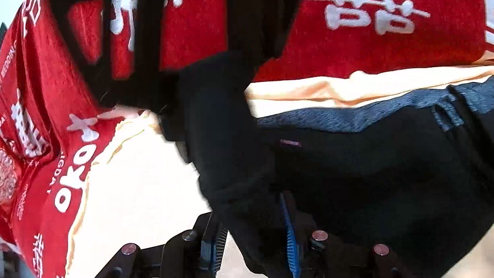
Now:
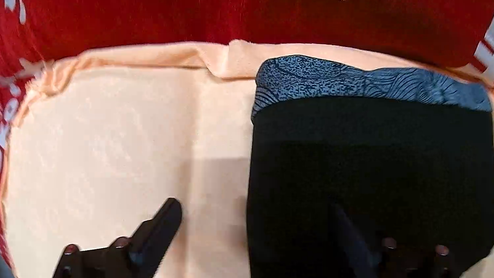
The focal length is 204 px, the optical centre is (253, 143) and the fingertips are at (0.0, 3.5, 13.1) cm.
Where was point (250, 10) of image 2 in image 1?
[360, 50]
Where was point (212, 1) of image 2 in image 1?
[330, 44]
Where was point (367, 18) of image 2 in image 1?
[425, 42]
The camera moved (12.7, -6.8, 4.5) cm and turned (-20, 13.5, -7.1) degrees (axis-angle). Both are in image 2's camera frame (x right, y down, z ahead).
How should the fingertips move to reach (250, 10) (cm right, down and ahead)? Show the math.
Match in image 1: (360, 50)
Lens distortion: too large to triangulate
Depth by eye ≈ 17.7 cm
Right of the camera ≈ -0.4 cm
Down from the camera ≈ -13.6 cm
Offset = (right, down, depth) - fingertips = (-0.4, -13.6, 17.7) - (0.0, 3.5, 13.1) = (-0.4, -17.1, 4.6) cm
Between the fingers? no
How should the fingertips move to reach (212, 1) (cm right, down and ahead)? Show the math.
Match in image 1: (330, 44)
Lens distortion: too large to triangulate
Depth by eye ≈ 16.7 cm
Right of the camera ≈ -4.2 cm
Down from the camera ≈ -14.4 cm
Offset = (right, down, depth) - fingertips = (-4.2, -14.4, 16.7) - (0.0, 3.5, 13.1) = (-4.2, -17.9, 3.6) cm
Between the fingers? no
